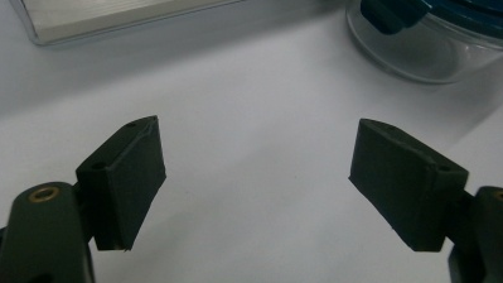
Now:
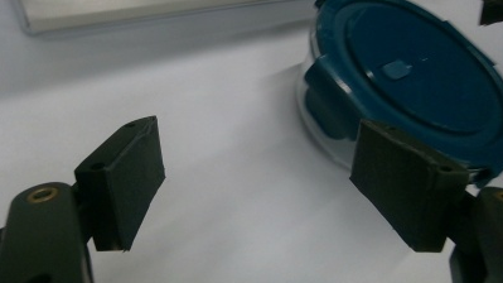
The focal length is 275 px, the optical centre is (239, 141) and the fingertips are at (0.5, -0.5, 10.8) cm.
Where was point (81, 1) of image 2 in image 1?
[88, 6]
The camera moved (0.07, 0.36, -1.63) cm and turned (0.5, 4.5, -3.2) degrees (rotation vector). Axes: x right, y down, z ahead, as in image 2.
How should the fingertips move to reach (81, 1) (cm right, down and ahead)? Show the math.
Match in image 1: (88, 6)
Lens distortion: small
With the camera's turn undone = (88, 6) rotated by (-0.5, -4.5, 3.2) degrees = (68, -6)
Parallax in x = 68 − 81 = -13 px
Pixels from centre = 68 − 239 = -171 px
Depth = (focal length × move right − pixels from centre × move ahead) / parallax = (275 × 0.07 − (-171) × (-1.63)) / (-13) = (19.25 − 278.73) / (-13) = -259.48 / (-13) = 20.0 cm
Right of the camera ≈ -11.7 cm
Down from the camera ≈ -10.3 cm
Offset = (right, down, depth) − fingertips = (-11.7, -10.3, 20.0) − (0.5, -0.5, 10.8) = (-12.2, -9.8, 9.2) cm
Would the fingertips close on that exact spot? no
